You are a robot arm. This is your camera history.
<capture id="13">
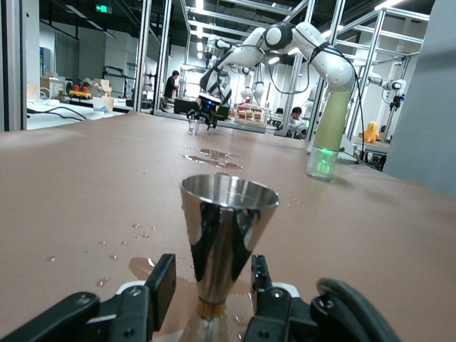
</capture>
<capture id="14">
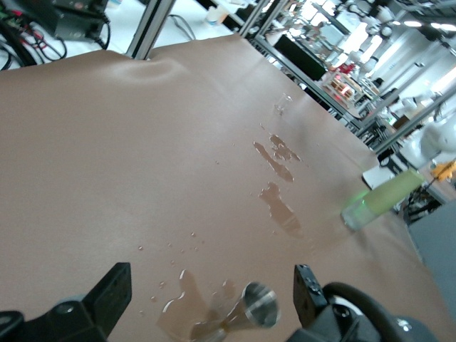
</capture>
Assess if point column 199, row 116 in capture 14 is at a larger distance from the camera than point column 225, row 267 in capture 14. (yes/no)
Yes.
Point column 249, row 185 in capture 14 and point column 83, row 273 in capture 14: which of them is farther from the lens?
The more distant is point column 249, row 185 in capture 14.
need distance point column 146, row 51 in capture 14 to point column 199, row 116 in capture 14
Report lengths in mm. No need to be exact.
About 210 mm, straight-line.
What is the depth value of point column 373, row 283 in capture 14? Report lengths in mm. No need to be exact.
Around 696 mm.
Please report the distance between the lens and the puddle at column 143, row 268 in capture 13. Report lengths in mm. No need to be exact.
Maybe 251 mm.
